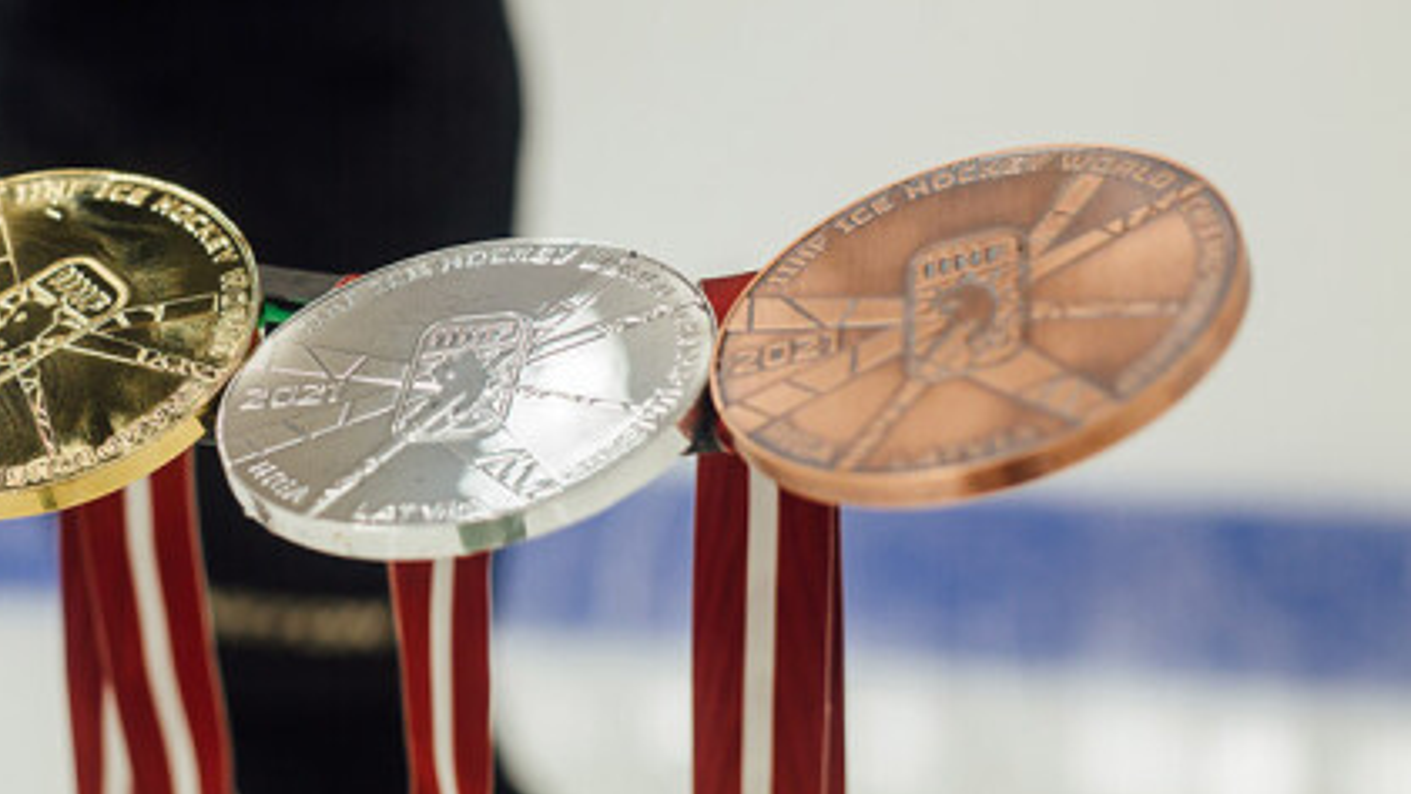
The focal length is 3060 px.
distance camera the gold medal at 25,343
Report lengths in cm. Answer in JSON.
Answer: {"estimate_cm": 54.7}
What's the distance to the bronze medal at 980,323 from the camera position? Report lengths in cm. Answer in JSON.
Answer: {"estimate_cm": 49.7}
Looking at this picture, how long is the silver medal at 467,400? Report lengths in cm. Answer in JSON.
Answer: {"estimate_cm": 8.6}
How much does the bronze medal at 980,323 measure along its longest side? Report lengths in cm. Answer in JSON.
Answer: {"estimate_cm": 8.8}
